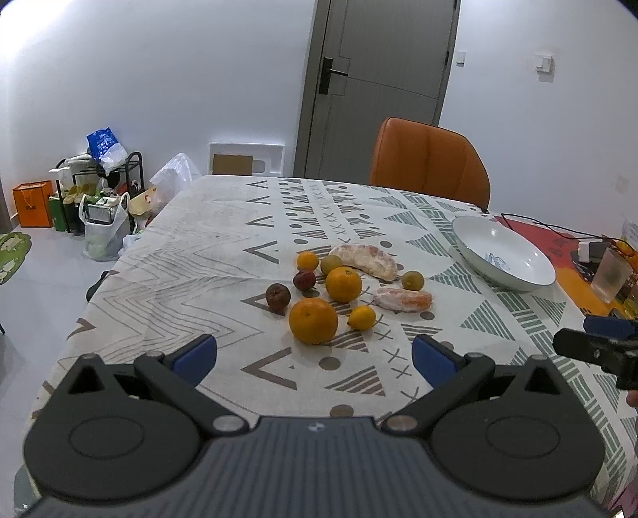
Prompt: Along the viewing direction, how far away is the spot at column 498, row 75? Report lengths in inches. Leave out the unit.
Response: 41.4

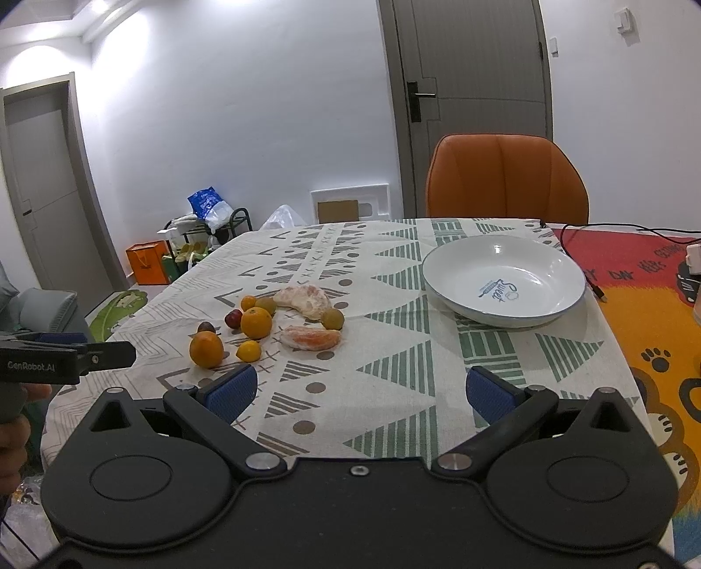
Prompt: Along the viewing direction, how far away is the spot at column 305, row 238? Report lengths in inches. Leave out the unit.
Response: 25.5

